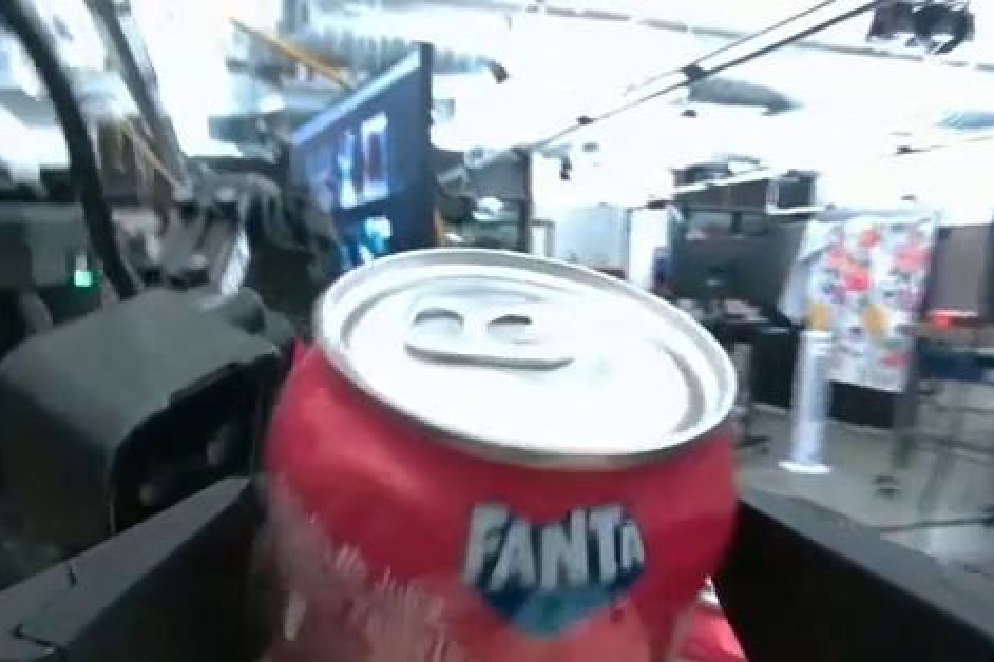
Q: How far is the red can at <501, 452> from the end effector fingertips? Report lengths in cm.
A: About 3.8 centimeters
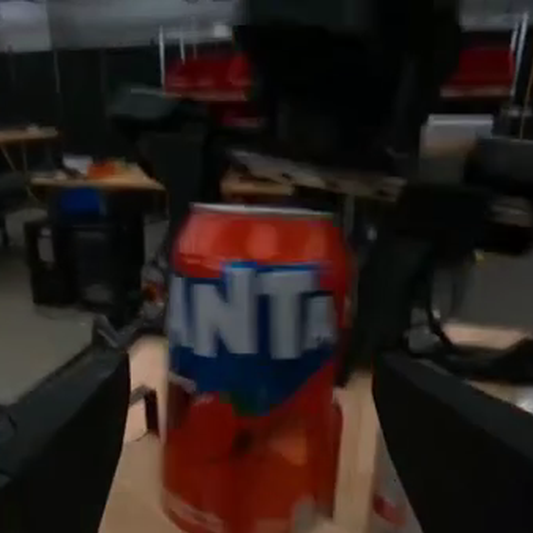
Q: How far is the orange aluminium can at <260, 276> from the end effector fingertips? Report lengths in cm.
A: About 5.4 centimeters
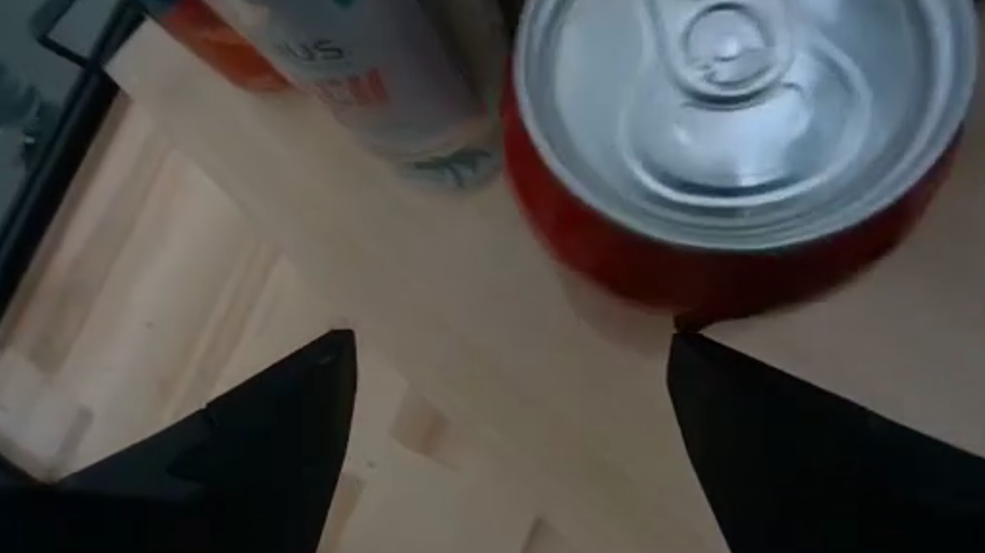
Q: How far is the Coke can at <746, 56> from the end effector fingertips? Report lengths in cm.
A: About 6.1 centimeters
